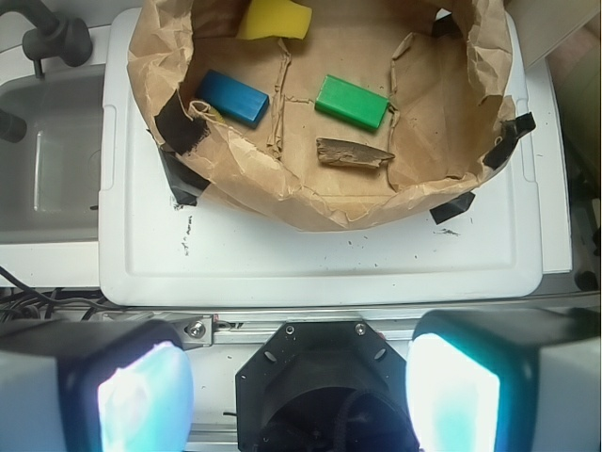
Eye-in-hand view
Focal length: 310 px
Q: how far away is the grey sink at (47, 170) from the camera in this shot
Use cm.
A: 33.2
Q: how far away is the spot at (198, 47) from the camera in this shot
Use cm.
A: 29.0
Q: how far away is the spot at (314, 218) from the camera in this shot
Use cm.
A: 16.0
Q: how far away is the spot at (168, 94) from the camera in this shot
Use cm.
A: 17.0
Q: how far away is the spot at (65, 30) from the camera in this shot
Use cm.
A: 28.0
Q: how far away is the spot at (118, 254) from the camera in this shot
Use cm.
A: 28.6
